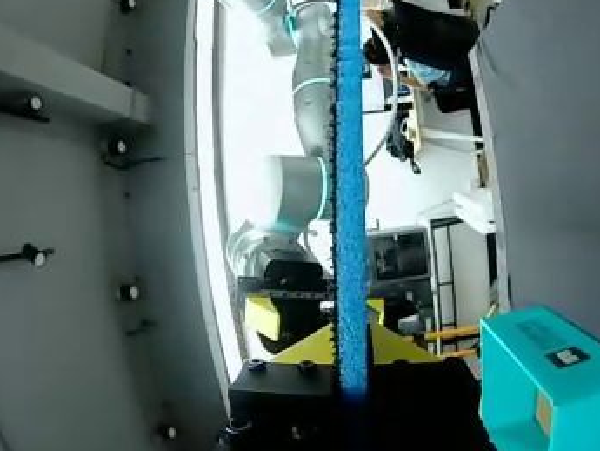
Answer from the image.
Question: Depth comparison between point (501, 114) and point (146, 408): which is farther?
Answer: point (146, 408)

Question: So how much further back is point (303, 87) than point (317, 366), then?
Answer: 0.47 meters

Question: Where along the depth axis is point (454, 2), counting from the camera?
Answer: 2.72 meters

Question: Under 6.9 meters from the camera, point (157, 60)? Write 1 for yes and 0 for no.
Answer: 1

Question: is the camera less than 0.2 meters away from point (595, 326)
Write 1 for yes and 0 for no.
Answer: 0

Question: Estimate the distance that separates point (501, 114) and point (317, 366).
Answer: 0.84 meters

